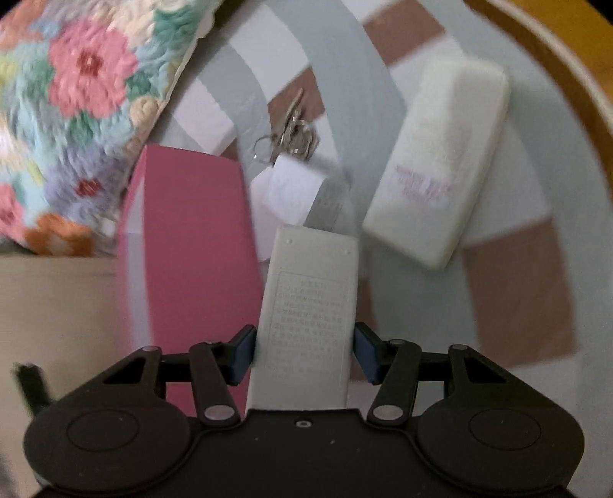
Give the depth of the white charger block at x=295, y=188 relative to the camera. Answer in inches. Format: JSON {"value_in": 7.4}
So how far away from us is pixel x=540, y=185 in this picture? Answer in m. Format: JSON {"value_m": 0.099}
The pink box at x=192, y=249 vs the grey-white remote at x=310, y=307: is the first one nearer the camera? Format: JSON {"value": false}
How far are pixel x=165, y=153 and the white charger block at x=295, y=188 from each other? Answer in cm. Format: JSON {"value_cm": 15.3}
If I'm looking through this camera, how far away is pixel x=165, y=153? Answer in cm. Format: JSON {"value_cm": 24.2}
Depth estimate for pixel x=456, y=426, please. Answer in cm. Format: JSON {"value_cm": 4.8}
